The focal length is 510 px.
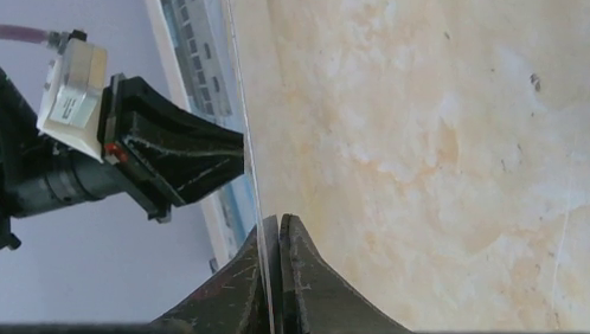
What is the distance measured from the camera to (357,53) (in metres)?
0.267

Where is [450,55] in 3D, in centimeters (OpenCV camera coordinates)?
(6.2, -4.4, 20.2)

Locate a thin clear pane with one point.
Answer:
(236, 45)

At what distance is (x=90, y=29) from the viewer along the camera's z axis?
0.820 meters

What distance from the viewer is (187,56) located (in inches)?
24.11

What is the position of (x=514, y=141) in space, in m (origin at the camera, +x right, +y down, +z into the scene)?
(0.080, -0.009, 0.185)

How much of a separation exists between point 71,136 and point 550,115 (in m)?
0.280

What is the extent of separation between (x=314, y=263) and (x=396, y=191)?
0.173 meters

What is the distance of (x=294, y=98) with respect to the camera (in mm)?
361

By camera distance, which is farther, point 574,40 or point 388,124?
point 388,124

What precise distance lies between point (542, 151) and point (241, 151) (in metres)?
0.253

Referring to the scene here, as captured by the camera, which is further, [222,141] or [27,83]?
[27,83]

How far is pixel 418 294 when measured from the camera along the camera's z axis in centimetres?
28.2

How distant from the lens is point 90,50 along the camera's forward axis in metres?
0.322

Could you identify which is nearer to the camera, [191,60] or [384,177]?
[384,177]

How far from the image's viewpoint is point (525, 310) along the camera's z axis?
0.677ft

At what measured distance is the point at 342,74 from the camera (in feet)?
0.945

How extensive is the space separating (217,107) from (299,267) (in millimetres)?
473
